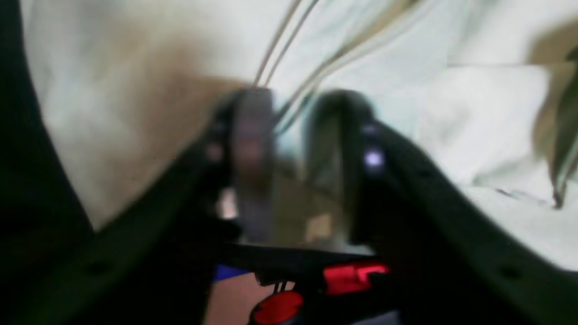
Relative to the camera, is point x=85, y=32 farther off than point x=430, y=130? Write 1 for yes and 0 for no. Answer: 1
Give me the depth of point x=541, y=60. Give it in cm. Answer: 9.9 centimeters
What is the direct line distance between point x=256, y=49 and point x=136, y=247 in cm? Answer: 8.0 centimeters
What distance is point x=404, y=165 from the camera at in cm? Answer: 8.7 centimeters
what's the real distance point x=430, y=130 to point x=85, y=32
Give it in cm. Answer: 13.1 centimeters
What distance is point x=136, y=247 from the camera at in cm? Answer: 6.4 centimeters
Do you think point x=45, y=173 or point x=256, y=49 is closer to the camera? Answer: point x=256, y=49
